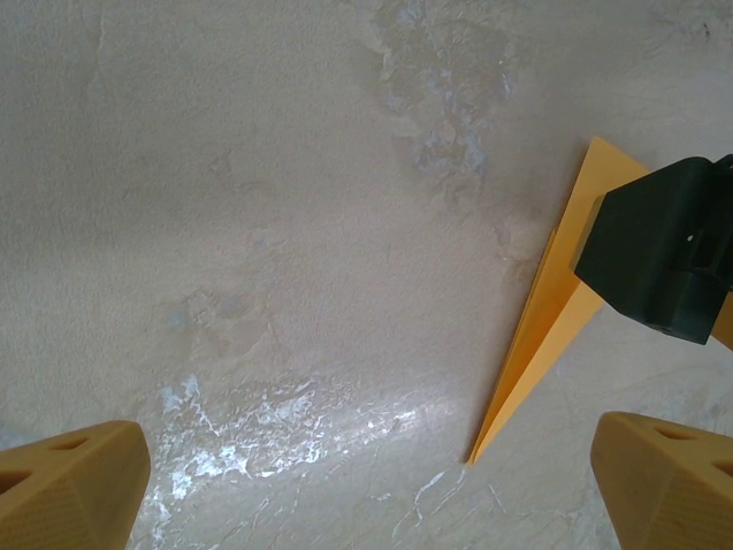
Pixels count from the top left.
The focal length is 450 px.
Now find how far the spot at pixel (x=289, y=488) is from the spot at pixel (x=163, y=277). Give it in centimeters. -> About 10.6 centimeters, straight-line.
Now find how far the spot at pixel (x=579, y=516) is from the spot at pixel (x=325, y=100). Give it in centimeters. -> About 28.2 centimeters, straight-line.
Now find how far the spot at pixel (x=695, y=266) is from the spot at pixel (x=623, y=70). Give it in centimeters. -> About 18.1 centimeters, straight-line.
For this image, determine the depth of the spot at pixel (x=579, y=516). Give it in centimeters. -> 27.6 centimeters from the camera.
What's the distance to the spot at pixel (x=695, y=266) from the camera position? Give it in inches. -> The camera is 5.8 inches from the spot at pixel (x=695, y=266).
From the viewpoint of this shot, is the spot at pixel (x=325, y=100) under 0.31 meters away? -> yes
